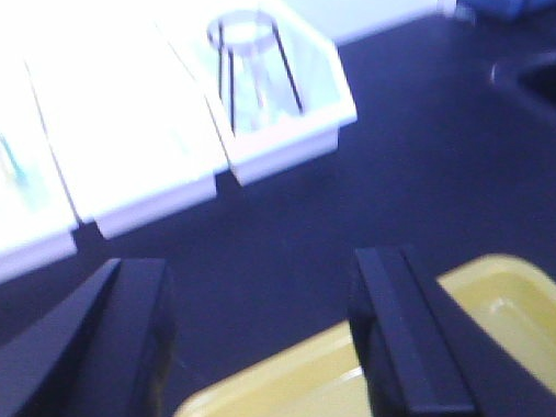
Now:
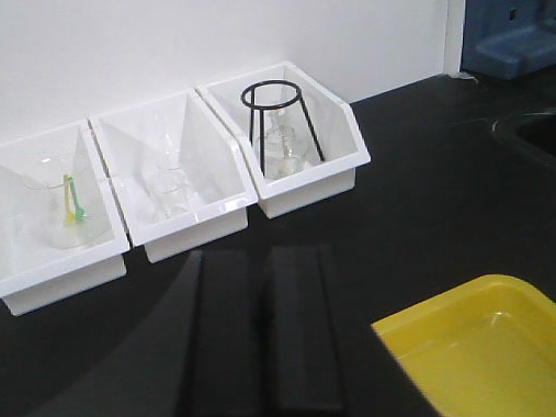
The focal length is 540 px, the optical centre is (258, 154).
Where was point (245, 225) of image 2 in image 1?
[213, 195]
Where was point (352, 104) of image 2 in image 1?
[336, 42]
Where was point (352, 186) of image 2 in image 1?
[335, 147]
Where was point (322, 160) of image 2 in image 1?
[302, 113]
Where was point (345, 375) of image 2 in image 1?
on the gripper
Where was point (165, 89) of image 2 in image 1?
[116, 27]
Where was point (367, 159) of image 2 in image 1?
[353, 112]
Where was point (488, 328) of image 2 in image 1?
[489, 320]
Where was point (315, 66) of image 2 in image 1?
out of view
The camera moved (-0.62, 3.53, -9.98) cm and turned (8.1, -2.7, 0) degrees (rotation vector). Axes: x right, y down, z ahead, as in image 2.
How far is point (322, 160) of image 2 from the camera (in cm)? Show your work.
Same point in image 1: (302, 113)
Lens distortion: small
Without the rotation = (302, 113) rotated by (-8.1, 2.7, 0) degrees = (328, 189)
Parallax in y = 189 - 160 = 29 px
Pixels from centre = 189 - 154 = 35 px
Depth = (focal length * move down - pixels from centre * move ahead) / parallax = (540 * 3.53 - 35 * (-9.98)) / 29 = (1906.2 - (-349.3)) / 29 = 2255.5 / 29 = 77.8 cm
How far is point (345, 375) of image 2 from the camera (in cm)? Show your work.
Same point in image 1: it moves with the camera, so can't triangulate
Estimated depth ≈ 7.7 cm
